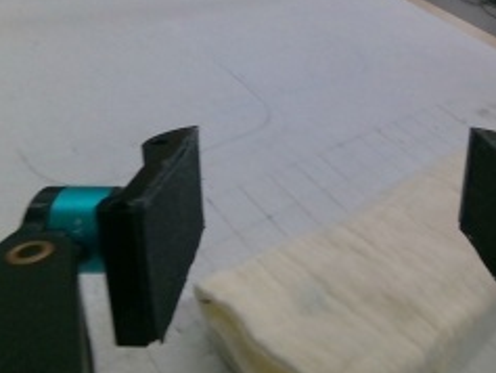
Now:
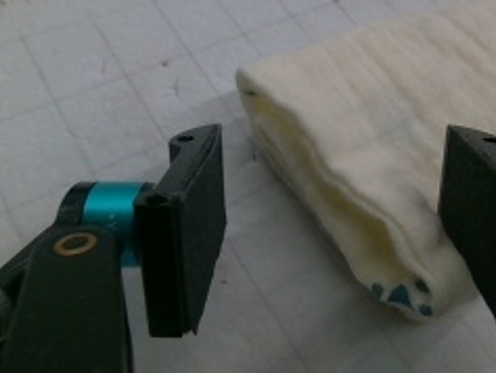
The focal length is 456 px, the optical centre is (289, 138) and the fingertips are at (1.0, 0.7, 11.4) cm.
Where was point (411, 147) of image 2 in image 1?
[323, 313]
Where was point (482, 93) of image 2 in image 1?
[372, 271]
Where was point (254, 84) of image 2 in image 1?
[208, 295]
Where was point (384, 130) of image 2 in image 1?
[303, 306]
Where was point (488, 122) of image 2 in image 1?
[379, 290]
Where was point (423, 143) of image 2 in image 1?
[332, 309]
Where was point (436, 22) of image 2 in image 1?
[336, 230]
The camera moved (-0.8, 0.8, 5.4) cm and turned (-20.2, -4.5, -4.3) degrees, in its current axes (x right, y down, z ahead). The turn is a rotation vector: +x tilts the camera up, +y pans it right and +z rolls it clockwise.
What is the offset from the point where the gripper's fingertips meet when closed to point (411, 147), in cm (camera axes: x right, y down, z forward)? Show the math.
Match in image 1: (323, 313)
Lens distortion: small
With the camera's turn undone = (323, 313) rotated by (20.2, 4.5, 4.3) degrees = (349, 148)
Shift in x = 349 - 411 = -62 px
Pixels from centre = 349 - 289 = 60 px
Depth = (focal length · move right - pixels from centre · move ahead) / shift = (456 · (-0.8) - 60 · 5.4) / (-62) = (-364.8 - 324) / (-62) = -688.8 / (-62) = 11.1 cm
Right of the camera = (x - centre x) · depth / focal length = (411 - 289) · 11.1 / 456 = 3.0 cm
Down from the camera = (y - centre y) · depth / focal length = (147 - 138) · 11.1 / 456 = 0.2 cm
From the fingertips = (right, down, depth) - fingertips = (3.0, 0.2, 11.1) - (1.0, 0.7, 11.4) = (2.0, -0.5, -0.3) cm
Between the fingers? maybe
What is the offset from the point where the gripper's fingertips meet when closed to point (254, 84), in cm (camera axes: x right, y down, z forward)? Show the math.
Match in image 1: (208, 295)
Lens distortion: small
With the camera's turn undone = (208, 295) rotated by (20.2, 4.5, 4.3) degrees = (243, 123)
Shift in y = 123 - 84 = 39 px
Pixels from centre = 123 - 138 = -15 px
Depth = (focal length · move down - pixels from centre · move ahead) / shift = (456 · 0.8 - (-15) · 5.4) / 39 = (364.8 - (-81)) / 39 = 445.8 / 39 = 11.4 cm
Right of the camera = (x - centre x) · depth / focal length = (254 - 289) · 11.4 / 456 = -0.9 cm
Down from the camera = (y - centre y) · depth / focal length = (84 - 138) · 11.4 / 456 = -1.4 cm
From the fingertips = (right, down, depth) - fingertips = (-0.9, -1.4, 11.4) - (1.0, 0.7, 11.4) = (-1.9, -2.1, 0.0) cm
Between the fingers? no
